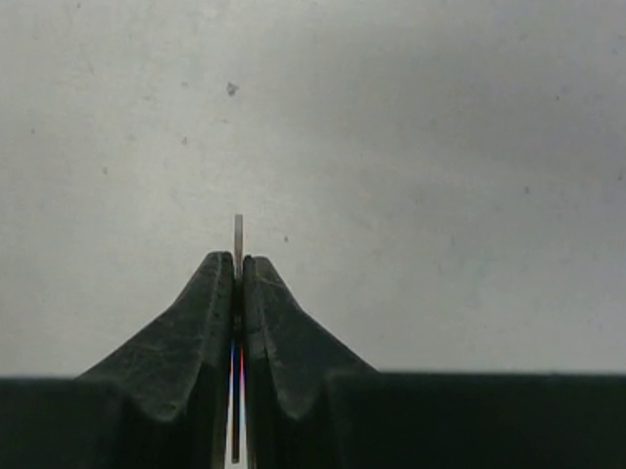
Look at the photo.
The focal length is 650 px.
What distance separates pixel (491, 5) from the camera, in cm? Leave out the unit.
25.8
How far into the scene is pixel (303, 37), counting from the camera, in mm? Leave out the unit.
263
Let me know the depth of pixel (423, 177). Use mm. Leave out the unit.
282
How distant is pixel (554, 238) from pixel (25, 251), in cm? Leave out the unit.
23.9
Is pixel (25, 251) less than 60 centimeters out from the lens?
yes
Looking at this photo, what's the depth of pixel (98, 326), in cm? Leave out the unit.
30.9
